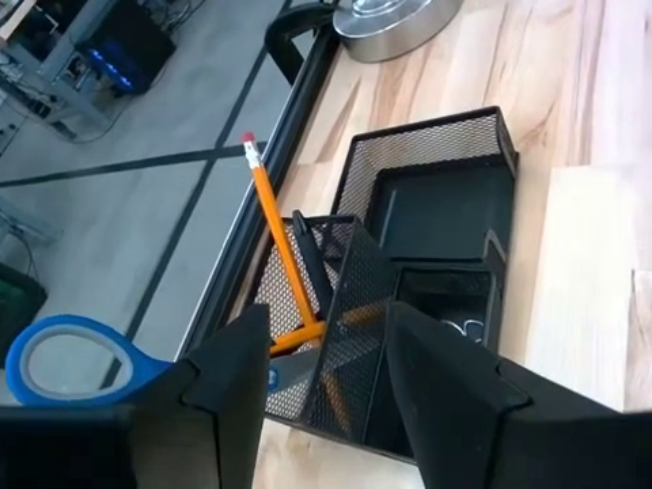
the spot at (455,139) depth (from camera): 302 millimetres
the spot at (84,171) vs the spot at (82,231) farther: the spot at (84,171)
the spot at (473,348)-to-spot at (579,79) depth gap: 237 millimetres
